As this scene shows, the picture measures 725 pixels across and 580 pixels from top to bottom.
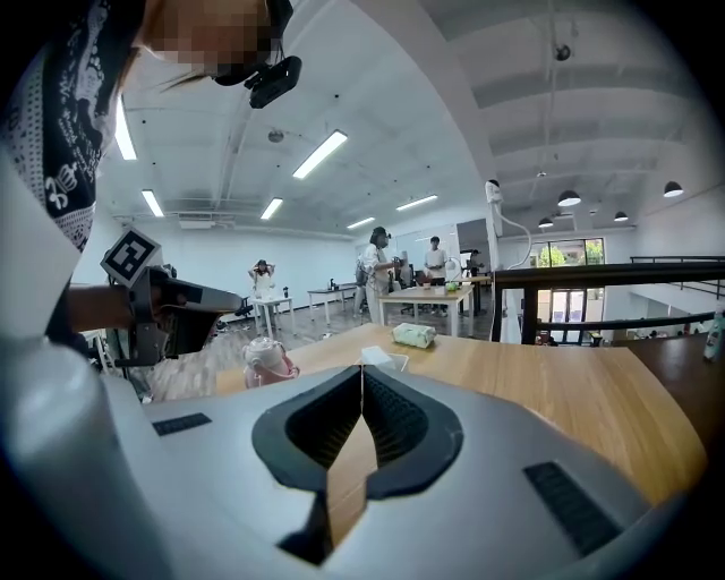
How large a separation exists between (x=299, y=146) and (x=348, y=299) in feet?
14.671

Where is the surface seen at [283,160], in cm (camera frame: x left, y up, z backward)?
(166.5, 267.0, -299.3)

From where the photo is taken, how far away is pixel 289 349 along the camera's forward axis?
254.0 cm

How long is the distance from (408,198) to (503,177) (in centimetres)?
289.3

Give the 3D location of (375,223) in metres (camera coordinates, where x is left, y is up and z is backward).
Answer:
(-0.524, 2.426, -6.488)

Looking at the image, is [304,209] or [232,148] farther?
[304,209]

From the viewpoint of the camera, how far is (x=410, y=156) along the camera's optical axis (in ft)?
11.173

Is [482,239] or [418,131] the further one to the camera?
[482,239]

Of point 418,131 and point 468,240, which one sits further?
point 468,240

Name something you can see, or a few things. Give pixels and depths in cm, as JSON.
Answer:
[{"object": "holder", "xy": [381, 357], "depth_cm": 38.9}]

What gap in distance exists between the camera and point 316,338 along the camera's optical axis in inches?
118.87

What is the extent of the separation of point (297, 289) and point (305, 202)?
9.323 feet

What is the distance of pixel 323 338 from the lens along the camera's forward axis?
297.7 centimetres

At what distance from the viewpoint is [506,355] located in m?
0.435

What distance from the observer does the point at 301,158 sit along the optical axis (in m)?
3.054

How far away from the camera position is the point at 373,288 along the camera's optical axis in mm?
2330

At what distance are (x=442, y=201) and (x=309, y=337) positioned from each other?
16.856 feet

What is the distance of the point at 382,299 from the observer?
215.1 cm
